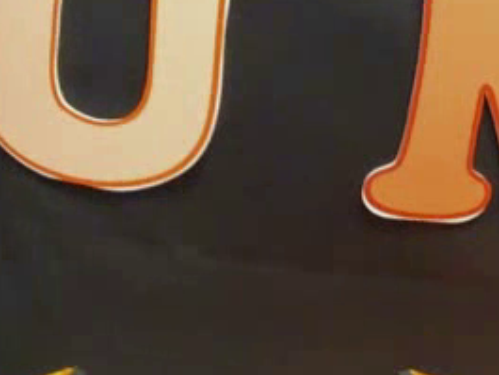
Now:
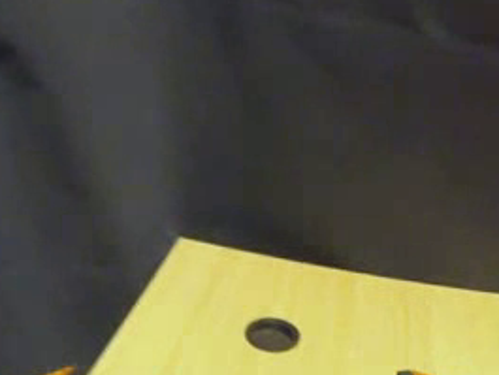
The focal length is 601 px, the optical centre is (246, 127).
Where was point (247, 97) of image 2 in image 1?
[24, 307]
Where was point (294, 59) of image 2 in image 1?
[58, 274]
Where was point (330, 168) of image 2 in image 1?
[108, 372]
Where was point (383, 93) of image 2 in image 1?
[141, 304]
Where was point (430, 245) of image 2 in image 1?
out of view
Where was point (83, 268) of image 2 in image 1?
out of view
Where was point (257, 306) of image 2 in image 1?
out of view
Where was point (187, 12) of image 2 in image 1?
out of view
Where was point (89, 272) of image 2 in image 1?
out of view
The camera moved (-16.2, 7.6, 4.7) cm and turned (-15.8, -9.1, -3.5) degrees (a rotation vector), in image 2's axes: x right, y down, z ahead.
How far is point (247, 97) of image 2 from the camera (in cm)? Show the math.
Same point in image 1: (24, 307)
Lens distortion: too large to triangulate
Estimated depth ≈ 67.3 cm
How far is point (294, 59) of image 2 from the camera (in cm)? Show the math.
Same point in image 1: (58, 274)
Lens distortion: too large to triangulate
Estimated depth ≈ 63.7 cm
